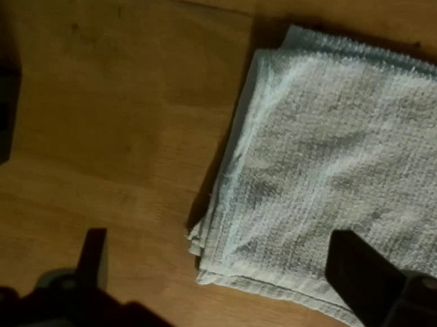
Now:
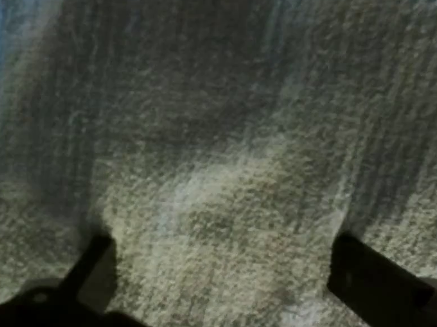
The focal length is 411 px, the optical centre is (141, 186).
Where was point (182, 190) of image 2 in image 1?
[331, 166]
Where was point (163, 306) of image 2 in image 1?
[314, 218]
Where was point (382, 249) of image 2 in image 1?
[429, 198]
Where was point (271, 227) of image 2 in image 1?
[371, 184]
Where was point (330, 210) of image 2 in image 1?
[400, 178]
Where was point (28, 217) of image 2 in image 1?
[258, 175]
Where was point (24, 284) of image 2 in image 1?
[252, 203]
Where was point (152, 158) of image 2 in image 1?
[319, 152]
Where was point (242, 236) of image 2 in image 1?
[356, 188]
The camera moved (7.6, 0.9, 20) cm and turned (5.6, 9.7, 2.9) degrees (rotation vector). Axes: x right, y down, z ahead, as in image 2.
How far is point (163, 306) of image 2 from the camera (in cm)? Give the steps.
Same point in image 1: (314, 218)
Lens distortion: small
Without the rotation = (314, 218) rotated by (-5.6, -9.7, -2.9) degrees = (241, 249)
Disparity in x = 241 - 163 = 78 px
Pixels from centre = 241 - 141 = 100 px
Depth = (focal length × move right - pixels from centre × move ahead) / disparity = (411 × 7.6 - 100 × 20) / 78 = (3123.6 - 2000) / 78 = 1123.6 / 78 = 14.4 cm
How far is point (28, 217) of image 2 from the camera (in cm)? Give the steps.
Same point in image 1: (258, 175)
Lens distortion: small
Without the rotation = (258, 175) rotated by (-5.6, -9.7, -2.9) degrees = (186, 211)
Disparity in x = 186 - 28 = 158 px
Pixels from centre = 186 - 141 = 45 px
Depth = (focal length × move right - pixels from centre × move ahead) / disparity = (411 × 7.6 - 45 × 20) / 158 = (3123.6 - 900) / 158 = 2223.6 / 158 = 14.1 cm
